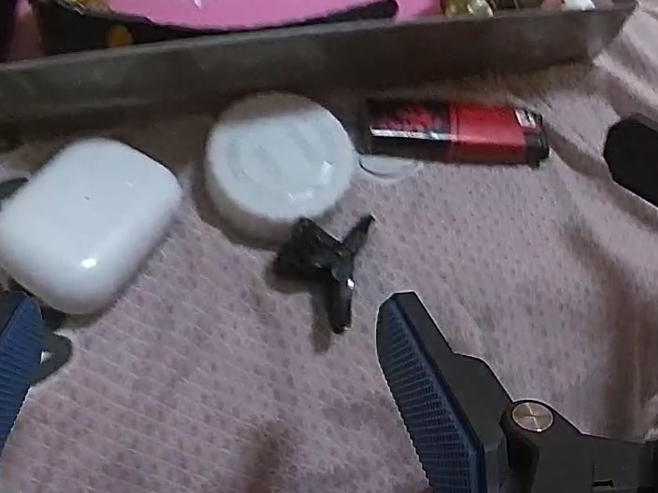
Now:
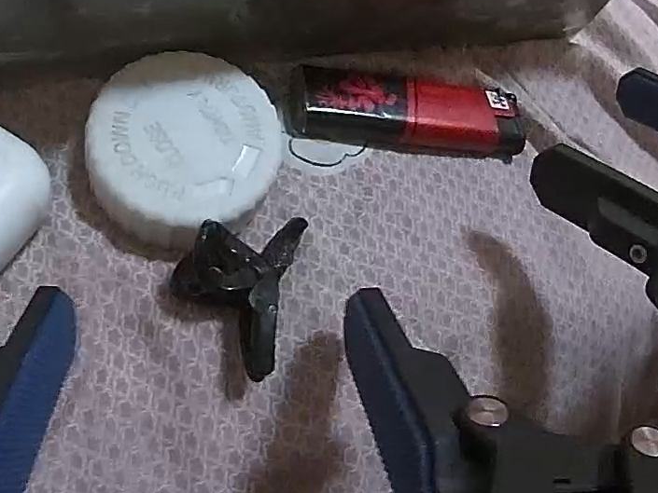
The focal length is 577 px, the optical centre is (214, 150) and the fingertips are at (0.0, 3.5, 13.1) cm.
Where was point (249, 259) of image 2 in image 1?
[332, 245]
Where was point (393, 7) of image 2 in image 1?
[438, 50]
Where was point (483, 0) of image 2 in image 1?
[509, 38]
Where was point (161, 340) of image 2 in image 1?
[266, 307]
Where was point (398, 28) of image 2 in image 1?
[443, 64]
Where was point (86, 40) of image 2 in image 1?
[204, 87]
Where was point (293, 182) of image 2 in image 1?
[362, 188]
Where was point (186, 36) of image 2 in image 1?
[277, 80]
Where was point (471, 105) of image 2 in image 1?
[503, 124]
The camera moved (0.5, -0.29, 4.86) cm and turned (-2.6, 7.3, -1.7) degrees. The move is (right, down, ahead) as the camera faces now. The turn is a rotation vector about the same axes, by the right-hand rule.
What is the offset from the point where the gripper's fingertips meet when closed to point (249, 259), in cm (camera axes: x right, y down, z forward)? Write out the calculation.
In image 1: (332, 245)
Lens distortion: small
With the camera's turn undone = (332, 245) rotated by (2.6, -7.3, 1.7) degrees = (254, 219)
Parallax in y = 219 − 259 = -40 px
Pixels from centre = 219 − 150 = 69 px
Depth = (focal length × move down − pixels from centre × move ahead) / parallax = (577 × (-0.29) − 69 × 4.86) / (-40) = (-167.33 − 335.34) / (-40) = -502.67 / (-40) = 12.6 cm
Right of the camera = (x − centre x) × depth / focal length = (249 − 214) × 12.6 / 577 = 0.8 cm
Down from the camera = (y − centre y) × depth / focal length = (259 − 150) × 12.6 / 577 = 2.4 cm
From the fingertips = (right, down, depth) − fingertips = (0.8, 2.4, 12.6) − (0.0, 3.5, 13.1) = (0.8, -1.1, -0.5) cm
Between the fingers? maybe
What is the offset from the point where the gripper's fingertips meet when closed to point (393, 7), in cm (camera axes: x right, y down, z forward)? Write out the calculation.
In image 1: (438, 50)
Lens distortion: too large to triangulate
Estimated depth ≈ 15.6 cm
Right of the camera ≈ 5.1 cm
Down from the camera ≈ -4.1 cm
From the fingertips = (right, down, depth) − fingertips = (5.1, -4.1, 15.6) − (0.0, 3.5, 13.1) = (5.1, -7.6, 2.5) cm
Between the fingers? no
